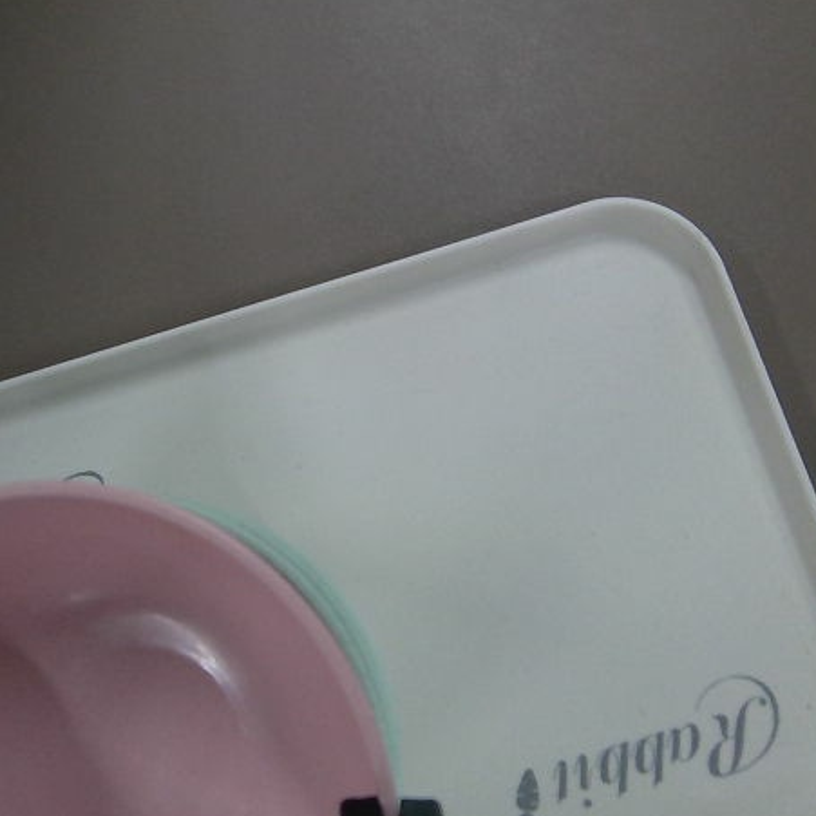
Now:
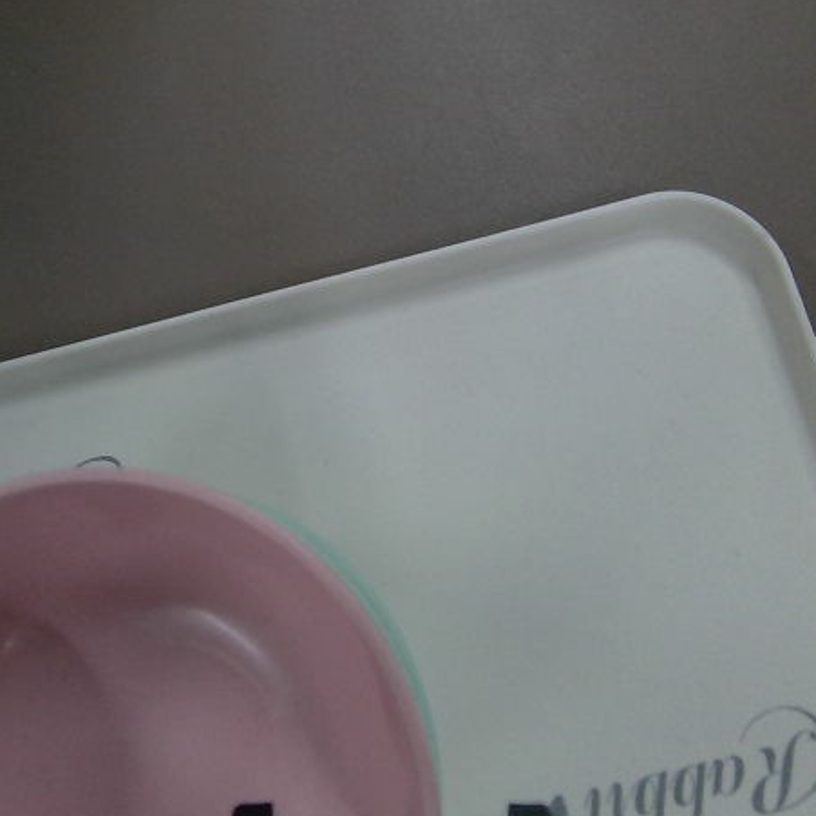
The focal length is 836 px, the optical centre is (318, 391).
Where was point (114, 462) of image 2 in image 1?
[97, 476]
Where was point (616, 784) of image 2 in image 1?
[581, 755]
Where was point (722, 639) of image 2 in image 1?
[675, 617]
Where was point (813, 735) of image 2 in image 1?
[762, 701]
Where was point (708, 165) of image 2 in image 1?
[646, 170]
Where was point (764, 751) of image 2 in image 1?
[718, 718]
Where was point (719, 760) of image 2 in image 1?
[676, 729]
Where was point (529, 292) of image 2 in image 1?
[483, 298]
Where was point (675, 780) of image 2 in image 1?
[636, 749]
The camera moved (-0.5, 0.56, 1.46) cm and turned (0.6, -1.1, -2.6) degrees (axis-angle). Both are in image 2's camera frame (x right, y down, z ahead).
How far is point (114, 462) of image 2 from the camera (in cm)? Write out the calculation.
In image 1: (97, 476)
Lens distortion: small
Corrected for the turn = (97, 476) rotated by (-0.6, 1.1, 2.6) degrees = (110, 475)
Shift in y = 475 - 462 = 13 px
Pixels from centre = 475 - 391 = 84 px
Depth = (focal length * move down - pixels from centre * move ahead) / shift = (836 * 0.56 - 84 * 1.46) / 13 = (468.16 - 122.64) / 13 = 345.52 / 13 = 26.6 cm
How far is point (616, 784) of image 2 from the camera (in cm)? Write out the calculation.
In image 1: (581, 755)
Lens distortion: small
Corrected for the turn = (581, 755) rotated by (-0.6, 1.1, 2.6) degrees = (583, 780)
Shift in x = 583 - 616 = -33 px
Pixels from centre = 583 - 318 = 265 px
Depth = (focal length * move right - pixels from centre * move ahead) / shift = (836 * (-0.5) - 265 * 1.46) / (-33) = (-418 - 386.9) / (-33) = -804.9 / (-33) = 24.4 cm
